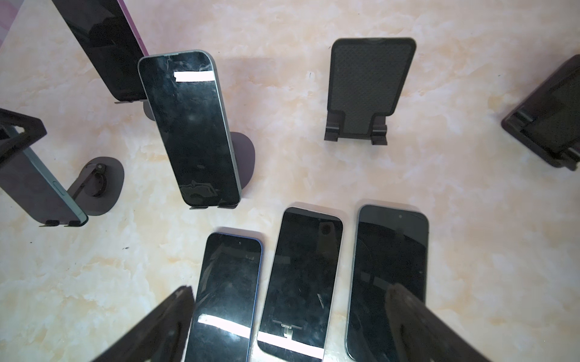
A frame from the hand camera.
the black folding phone stand at [369, 62] actual length (millimeters): 98
the black folding phone stand at [369, 62] breadth (millimeters): 67
the propped phone at [178, 76] vs the round-based stand at [97, 198] farther: round-based stand
the black folding phone stand at [369, 62] range from camera (millimeters): 176
